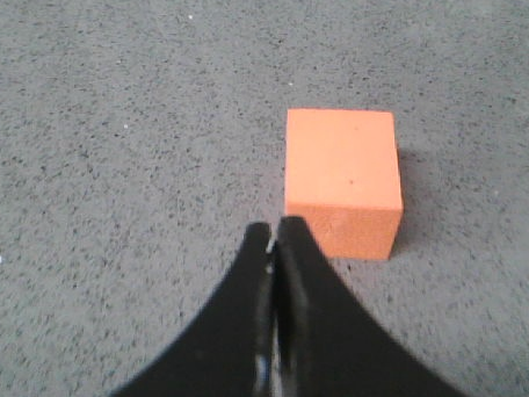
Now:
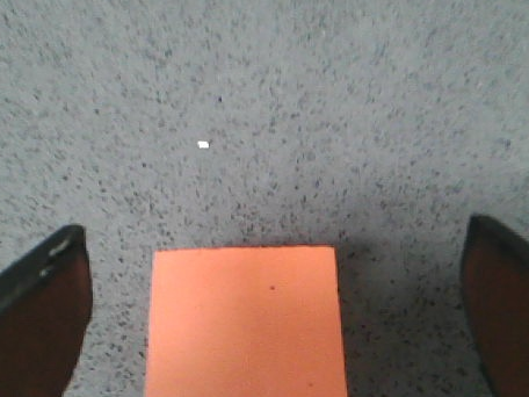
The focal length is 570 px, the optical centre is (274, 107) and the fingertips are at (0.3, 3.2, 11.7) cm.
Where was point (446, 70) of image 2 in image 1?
[471, 56]
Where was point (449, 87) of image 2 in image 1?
[473, 66]
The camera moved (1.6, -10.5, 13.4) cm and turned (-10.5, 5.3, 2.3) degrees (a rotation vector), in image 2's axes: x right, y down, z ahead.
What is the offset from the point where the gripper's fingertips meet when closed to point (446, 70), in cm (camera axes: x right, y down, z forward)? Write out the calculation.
Match in image 1: (471, 56)
Lens distortion: small
Corrected for the turn = (471, 56) rotated by (10.5, -5.3, -2.3) degrees = (415, -56)
Parallax in y = -56 − 70 = -126 px
Pixels from centre = -56 − 107 = -163 px
Depth = (focal length × move down − pixels from centre × move ahead) / parallax = (570 × (-10.5) − (-163) × 13.4) / (-126) = (-5985 − (-2184.2)) / (-126) = -3800.8 / (-126) = 30.2 cm
Right of the camera = (x − centre x) × depth / focal length = (446 − 274) × 30.2 / 570 = 9.1 cm
Down from the camera = (y − centre y) × depth / focal length = (70 − 107) × 30.2 / 570 = -2.0 cm
Offset = (right, down, depth) − fingertips = (9.1, -2.0, 30.2) − (0.3, 3.2, 11.7) = (8.8, -5.2, 18.5) cm
Would the fingertips close on that exact spot? no
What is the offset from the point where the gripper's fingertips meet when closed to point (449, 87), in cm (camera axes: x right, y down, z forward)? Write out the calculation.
Match in image 1: (473, 66)
Lens distortion: small
Corrected for the turn = (473, 66) rotated by (10.5, -5.3, -2.3) degrees = (417, -46)
Parallax in y = -46 − 87 = -133 px
Pixels from centre = -46 − 107 = -153 px
Depth = (focal length × move down − pixels from centre × move ahead) / parallax = (570 × (-10.5) − (-153) × 13.4) / (-133) = (-5985 − (-2050.2)) / (-133) = -3934.8 / (-133) = 29.6 cm
Right of the camera = (x − centre x) × depth / focal length = (449 − 274) × 29.6 / 570 = 9.1 cm
Down from the camera = (y − centre y) × depth / focal length = (87 − 107) × 29.6 / 570 = -1.0 cm
Offset = (right, down, depth) − fingertips = (9.1, -1.0, 29.6) − (0.3, 3.2, 11.7) = (8.8, -4.2, 17.9) cm
Would the fingertips close on that exact spot? no
